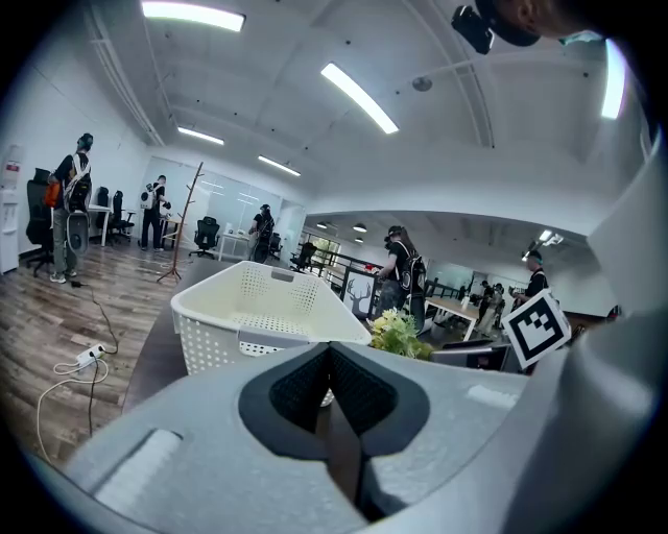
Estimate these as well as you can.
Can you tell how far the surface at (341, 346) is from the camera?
0.3 ft
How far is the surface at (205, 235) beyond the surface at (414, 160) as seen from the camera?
2.0 ft
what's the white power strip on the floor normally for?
it's for plugging in several electrical devices at once.
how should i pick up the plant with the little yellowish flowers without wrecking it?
gently, from low down
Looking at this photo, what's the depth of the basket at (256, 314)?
1.4 ft
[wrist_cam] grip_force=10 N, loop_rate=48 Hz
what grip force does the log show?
the log shows a grip force of 10 n.
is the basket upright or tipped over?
it's standing upright.
